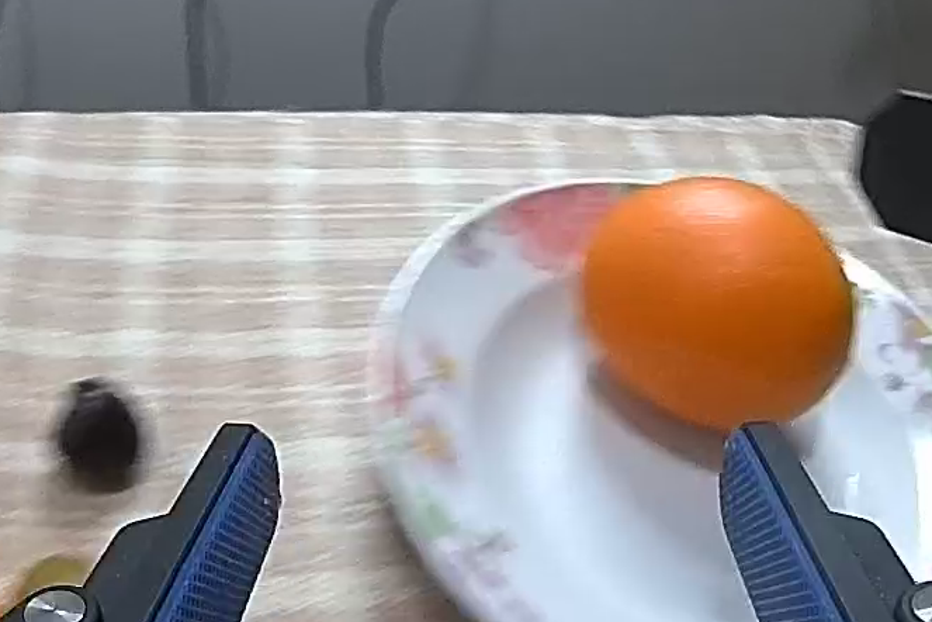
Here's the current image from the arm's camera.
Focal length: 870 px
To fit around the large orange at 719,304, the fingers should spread 7.3 cm.
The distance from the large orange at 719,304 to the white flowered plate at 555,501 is 6.4 cm.
